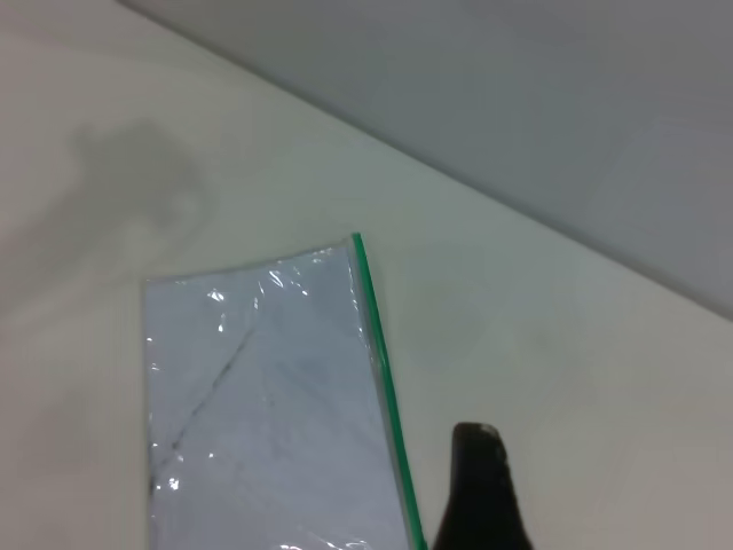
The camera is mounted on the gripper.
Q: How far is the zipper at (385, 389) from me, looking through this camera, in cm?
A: 67.7 centimetres
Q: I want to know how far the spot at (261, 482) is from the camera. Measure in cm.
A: 63.0 centimetres
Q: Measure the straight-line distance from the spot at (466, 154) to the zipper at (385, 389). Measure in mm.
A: 271 millimetres
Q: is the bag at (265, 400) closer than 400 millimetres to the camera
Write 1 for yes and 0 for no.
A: 0
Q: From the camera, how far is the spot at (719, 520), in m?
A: 0.631 metres
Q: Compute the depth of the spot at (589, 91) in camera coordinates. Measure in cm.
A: 59.1 centimetres
